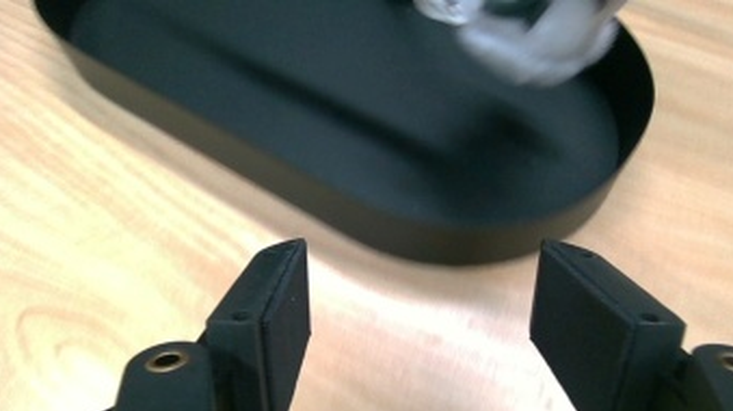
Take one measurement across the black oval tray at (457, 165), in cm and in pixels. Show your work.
Real size ≈ 23.7 cm
Edge pixels: (100, 90), (625, 159)
Size in the image = √((625 - 100)² + (159 - 90)²) = 530 px
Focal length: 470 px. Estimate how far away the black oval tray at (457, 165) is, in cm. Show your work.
Depth = focal length · real size / size in the image = 470 · 23.7 / 530 = 21.0 cm
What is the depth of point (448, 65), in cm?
22.8
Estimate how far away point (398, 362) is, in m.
0.16
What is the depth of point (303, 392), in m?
0.16
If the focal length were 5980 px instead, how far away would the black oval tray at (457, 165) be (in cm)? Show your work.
Depth = focal length · real size / size in the image = 5980 · 23.7 / 530 = 267.4 cm
